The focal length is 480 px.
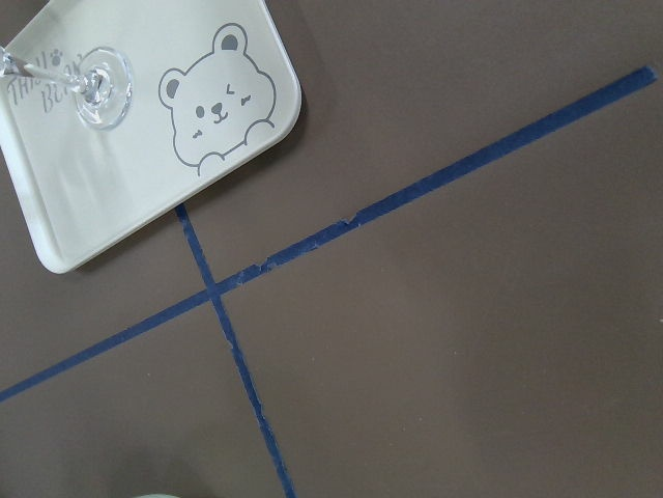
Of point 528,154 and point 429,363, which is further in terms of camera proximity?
point 429,363

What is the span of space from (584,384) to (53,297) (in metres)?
0.461

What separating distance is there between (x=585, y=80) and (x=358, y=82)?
13.7 centimetres

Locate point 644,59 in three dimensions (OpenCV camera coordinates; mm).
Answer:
(167, -100, 255)

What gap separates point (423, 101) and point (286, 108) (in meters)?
0.098

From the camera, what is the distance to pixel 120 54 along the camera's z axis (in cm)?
40.6

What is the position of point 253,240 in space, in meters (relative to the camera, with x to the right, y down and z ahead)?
(-0.061, -0.006, 0.365)

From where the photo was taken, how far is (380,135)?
31.8 centimetres

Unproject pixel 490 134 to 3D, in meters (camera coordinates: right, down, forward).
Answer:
(0.095, -0.068, 0.290)

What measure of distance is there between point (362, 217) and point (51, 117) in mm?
324

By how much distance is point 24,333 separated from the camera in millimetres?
489

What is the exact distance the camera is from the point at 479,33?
0.947 ft

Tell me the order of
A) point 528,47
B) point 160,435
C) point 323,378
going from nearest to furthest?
point 528,47 → point 323,378 → point 160,435

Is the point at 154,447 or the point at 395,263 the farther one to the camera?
the point at 154,447

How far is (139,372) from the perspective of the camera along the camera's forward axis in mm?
425

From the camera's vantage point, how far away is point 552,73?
0.898 feet

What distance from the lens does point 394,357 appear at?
0.325 metres

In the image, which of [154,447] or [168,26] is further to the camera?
[154,447]

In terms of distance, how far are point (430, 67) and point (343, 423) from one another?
24.9 cm

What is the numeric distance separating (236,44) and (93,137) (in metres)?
0.166

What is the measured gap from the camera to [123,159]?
0.413 meters

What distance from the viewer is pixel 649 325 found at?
26.2cm

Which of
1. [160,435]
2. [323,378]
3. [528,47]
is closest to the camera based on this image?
[528,47]
